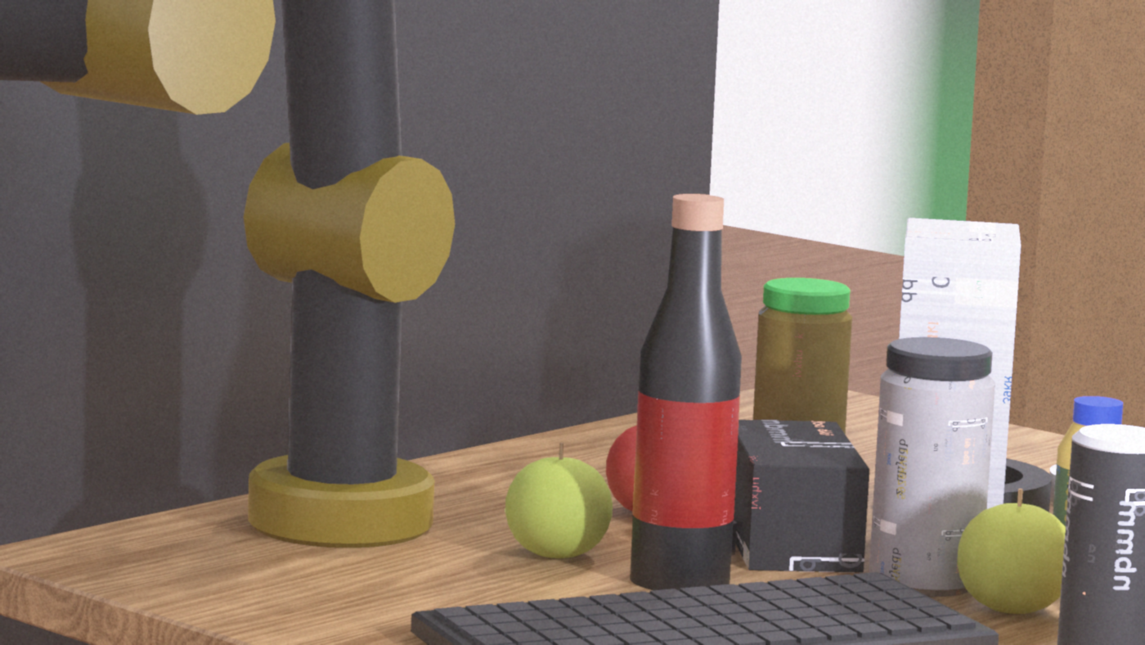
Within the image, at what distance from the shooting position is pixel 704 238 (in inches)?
75.87

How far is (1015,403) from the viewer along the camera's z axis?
5175 millimetres

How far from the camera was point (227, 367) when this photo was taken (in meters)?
2.26

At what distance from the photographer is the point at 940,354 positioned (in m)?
1.95

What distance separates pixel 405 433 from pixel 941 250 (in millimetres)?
530

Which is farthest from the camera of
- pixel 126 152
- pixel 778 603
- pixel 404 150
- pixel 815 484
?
pixel 404 150

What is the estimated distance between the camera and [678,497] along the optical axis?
1940mm

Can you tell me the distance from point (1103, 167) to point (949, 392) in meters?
3.36

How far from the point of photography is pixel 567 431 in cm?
236.5

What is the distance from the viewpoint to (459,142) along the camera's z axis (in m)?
2.40

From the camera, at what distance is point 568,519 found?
198.8 cm

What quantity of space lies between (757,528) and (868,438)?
0.40 m

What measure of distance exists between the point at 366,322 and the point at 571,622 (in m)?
0.29

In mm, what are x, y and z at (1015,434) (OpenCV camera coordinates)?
(323, 82, 2419)

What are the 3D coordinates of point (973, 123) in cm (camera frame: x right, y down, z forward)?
(62.5, -31.0, 516.7)

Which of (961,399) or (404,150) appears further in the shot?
(404,150)

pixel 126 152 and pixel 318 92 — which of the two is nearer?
pixel 318 92

